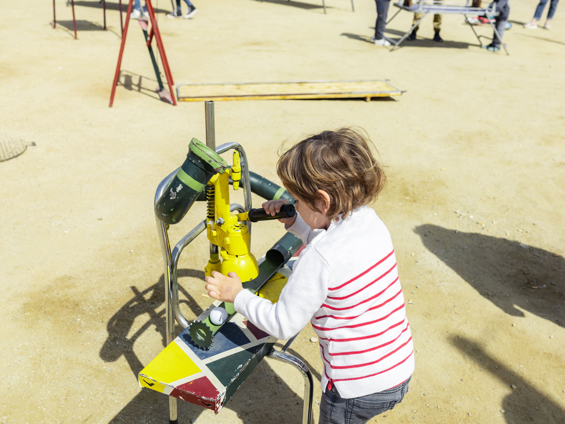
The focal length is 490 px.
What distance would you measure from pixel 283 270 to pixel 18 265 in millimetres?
1941

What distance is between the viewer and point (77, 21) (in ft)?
29.8

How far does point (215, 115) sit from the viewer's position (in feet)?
16.8

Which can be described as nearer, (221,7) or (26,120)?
(26,120)

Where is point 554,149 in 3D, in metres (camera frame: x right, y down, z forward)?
(2.81, -0.64, 5.11)

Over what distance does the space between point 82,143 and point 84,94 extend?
141 centimetres

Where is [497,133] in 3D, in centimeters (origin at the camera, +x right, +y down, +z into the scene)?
(236, -86, 543)

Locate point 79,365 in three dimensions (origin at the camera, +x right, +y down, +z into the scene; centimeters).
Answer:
(-99, 75, 238)

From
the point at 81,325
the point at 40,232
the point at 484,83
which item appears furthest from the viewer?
the point at 484,83

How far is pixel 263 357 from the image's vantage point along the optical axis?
1659 millimetres

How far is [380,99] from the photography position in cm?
628

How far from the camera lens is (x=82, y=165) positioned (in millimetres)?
4237

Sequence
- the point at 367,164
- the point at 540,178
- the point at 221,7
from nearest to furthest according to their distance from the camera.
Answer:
1. the point at 367,164
2. the point at 540,178
3. the point at 221,7

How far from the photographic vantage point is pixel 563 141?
210 inches

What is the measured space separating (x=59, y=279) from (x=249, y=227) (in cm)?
169

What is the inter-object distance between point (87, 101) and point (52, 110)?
0.42m

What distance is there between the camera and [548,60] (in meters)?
8.53

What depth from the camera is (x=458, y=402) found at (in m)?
2.32

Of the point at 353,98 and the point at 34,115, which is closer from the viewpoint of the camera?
the point at 34,115

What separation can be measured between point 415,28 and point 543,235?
6789 millimetres

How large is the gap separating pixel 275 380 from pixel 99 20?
8.91 meters

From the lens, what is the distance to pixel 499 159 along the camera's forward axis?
4838 mm

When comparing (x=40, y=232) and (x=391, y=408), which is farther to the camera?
(x=40, y=232)
